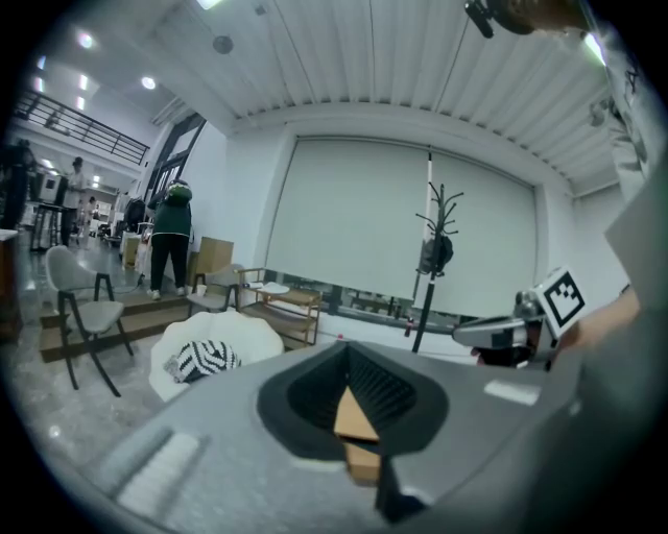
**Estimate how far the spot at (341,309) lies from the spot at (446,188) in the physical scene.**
Going straight from the spot at (446,188) to the spot at (341,309) covers 6.0 feet.

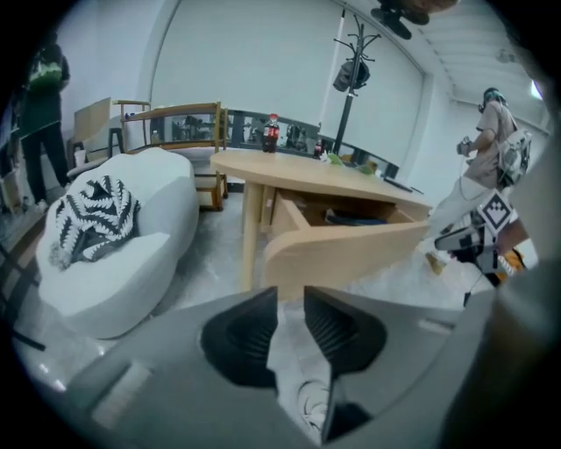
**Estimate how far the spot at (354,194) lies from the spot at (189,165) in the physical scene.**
Going straight from the spot at (189,165) to the spot at (354,194) covers 2.2 feet.

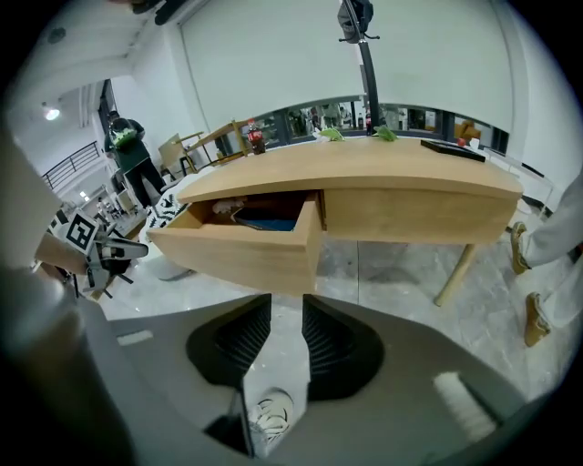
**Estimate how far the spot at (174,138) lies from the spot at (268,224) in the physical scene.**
Going straight from the spot at (268,224) to the spot at (174,138) covers 7.0 feet.

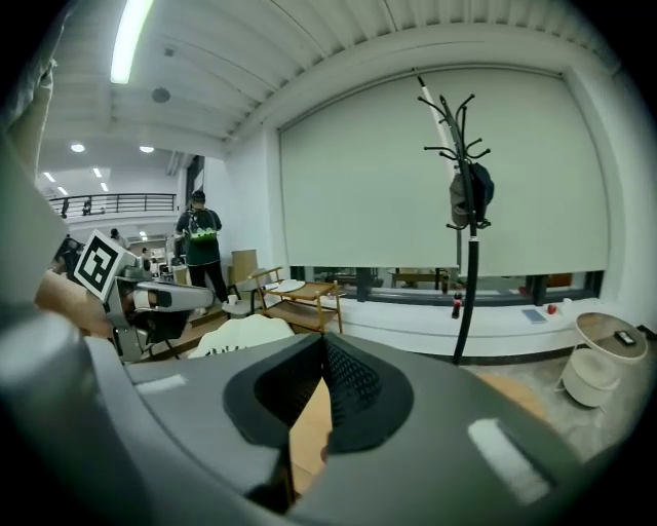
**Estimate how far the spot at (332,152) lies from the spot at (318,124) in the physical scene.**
Going straight from the spot at (318,124) to the spot at (332,152) covers 1.4 feet.

